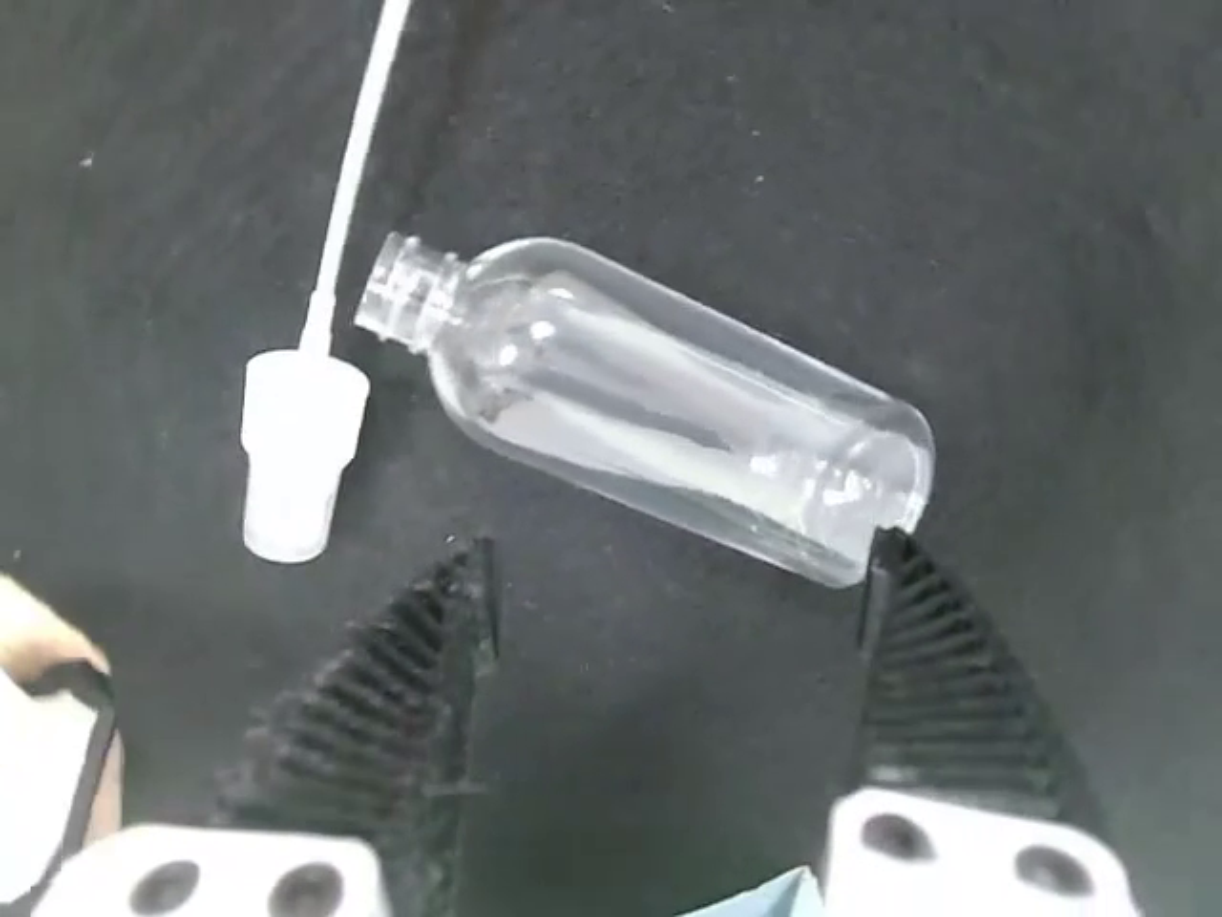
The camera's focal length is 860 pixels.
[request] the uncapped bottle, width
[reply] roughly 49 mm
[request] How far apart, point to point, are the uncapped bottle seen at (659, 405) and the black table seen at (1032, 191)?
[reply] roughly 92 mm
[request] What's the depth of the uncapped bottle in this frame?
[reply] roughly 193 mm
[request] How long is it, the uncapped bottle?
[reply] roughly 140 mm
